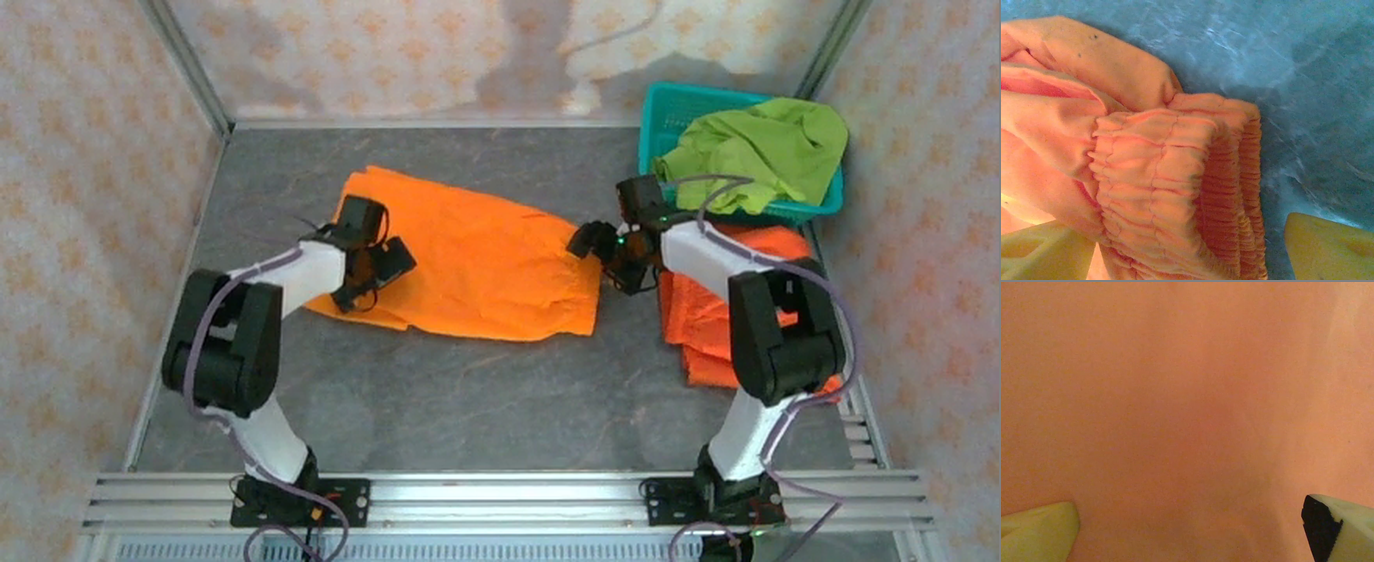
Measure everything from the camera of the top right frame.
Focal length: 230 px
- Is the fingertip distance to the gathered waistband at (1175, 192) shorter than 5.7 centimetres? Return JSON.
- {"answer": true}
